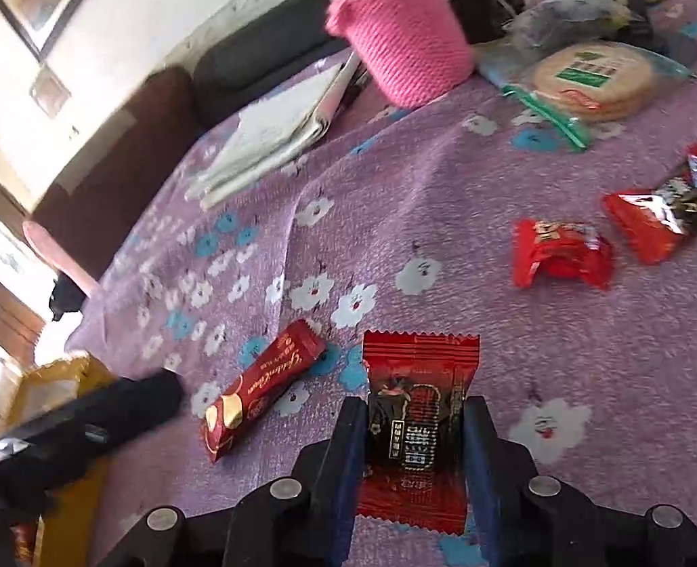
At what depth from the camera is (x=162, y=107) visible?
1.552m

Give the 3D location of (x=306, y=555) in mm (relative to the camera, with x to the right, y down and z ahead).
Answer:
(-10, 50, 65)

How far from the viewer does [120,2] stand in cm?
144.5

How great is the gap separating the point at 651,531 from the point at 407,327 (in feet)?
0.432

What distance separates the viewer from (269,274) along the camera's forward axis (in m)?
0.262

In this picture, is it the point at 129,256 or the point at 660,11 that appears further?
the point at 129,256

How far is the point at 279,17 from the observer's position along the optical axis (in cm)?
130.2

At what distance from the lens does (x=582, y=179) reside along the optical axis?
171 mm

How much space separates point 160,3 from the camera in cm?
145.5

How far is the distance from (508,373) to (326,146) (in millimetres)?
237

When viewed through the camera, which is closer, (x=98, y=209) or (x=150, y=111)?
(x=98, y=209)

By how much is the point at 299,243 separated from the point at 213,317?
0.081 meters

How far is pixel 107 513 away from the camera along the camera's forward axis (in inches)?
8.84

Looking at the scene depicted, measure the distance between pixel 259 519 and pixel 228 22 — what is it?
192.8 centimetres

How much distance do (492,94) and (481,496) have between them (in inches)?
10.39

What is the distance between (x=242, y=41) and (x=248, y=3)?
0.232m

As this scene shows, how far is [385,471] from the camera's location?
11.7 cm

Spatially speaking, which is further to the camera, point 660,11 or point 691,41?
point 660,11

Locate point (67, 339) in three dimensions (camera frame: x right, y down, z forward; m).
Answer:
(-0.369, 0.066, 0.449)

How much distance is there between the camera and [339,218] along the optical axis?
0.255 m

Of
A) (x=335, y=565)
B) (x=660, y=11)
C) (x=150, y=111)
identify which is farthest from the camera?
(x=150, y=111)

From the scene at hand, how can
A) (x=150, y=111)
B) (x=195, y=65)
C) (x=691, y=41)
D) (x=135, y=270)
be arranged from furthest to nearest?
(x=195, y=65)
(x=150, y=111)
(x=135, y=270)
(x=691, y=41)

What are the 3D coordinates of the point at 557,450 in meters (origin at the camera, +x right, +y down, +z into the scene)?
(0.066, 0.054, 0.115)
